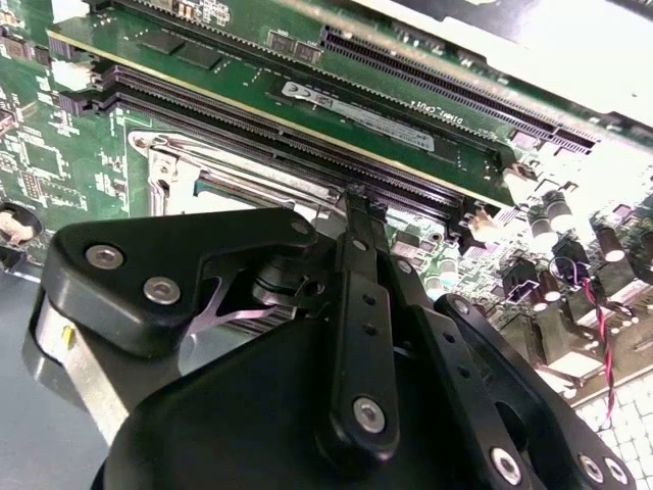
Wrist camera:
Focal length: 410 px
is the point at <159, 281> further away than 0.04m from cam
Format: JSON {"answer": true}
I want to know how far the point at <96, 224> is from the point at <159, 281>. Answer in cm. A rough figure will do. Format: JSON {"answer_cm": 2}
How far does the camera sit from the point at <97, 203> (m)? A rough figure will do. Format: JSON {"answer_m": 0.19}
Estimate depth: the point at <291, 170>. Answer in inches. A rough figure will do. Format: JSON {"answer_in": 6}
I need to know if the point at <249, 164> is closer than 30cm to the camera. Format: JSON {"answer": true}
